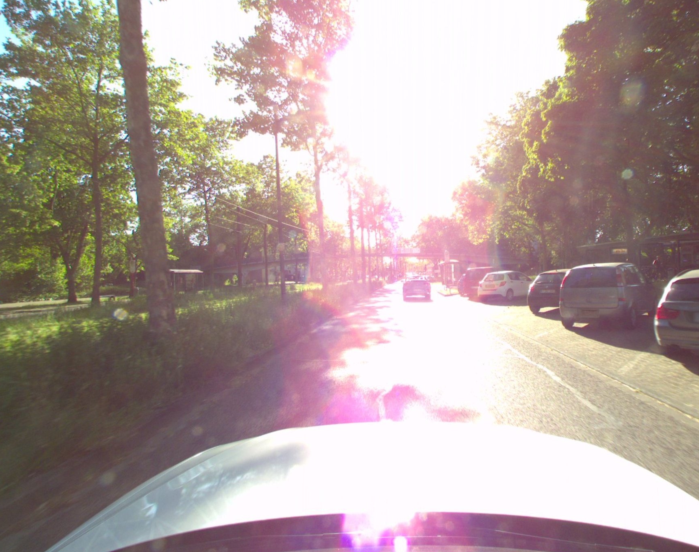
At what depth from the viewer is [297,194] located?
46.0 meters

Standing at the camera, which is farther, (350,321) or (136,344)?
(350,321)

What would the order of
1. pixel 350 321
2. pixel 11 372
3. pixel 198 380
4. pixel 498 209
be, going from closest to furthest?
pixel 11 372 < pixel 198 380 < pixel 350 321 < pixel 498 209

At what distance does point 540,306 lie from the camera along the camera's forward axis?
528 inches

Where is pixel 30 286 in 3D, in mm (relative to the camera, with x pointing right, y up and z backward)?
(-27132, -840, -37447)

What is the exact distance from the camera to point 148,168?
6079 mm

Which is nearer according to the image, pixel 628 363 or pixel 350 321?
pixel 628 363

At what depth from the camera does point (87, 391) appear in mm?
4719

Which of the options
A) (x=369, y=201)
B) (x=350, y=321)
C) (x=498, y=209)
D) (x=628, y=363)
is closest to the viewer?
(x=628, y=363)

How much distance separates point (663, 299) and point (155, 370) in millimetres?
7276

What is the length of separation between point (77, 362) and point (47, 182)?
31339 mm

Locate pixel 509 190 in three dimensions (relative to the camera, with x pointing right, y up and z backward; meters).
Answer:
(14.37, 7.57, -33.58)

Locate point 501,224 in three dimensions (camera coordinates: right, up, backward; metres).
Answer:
(16.64, 5.55, -41.04)

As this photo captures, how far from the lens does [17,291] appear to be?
3693cm

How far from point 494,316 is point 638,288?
16.1 ft

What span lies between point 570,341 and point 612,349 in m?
1.20

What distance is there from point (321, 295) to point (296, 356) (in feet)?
29.6

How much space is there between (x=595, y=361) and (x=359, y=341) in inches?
192

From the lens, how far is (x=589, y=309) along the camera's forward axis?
8.94 m

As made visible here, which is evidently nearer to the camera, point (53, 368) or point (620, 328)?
point (53, 368)

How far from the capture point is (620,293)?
27.9ft

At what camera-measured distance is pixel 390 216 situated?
55.4m

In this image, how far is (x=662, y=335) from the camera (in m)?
5.65
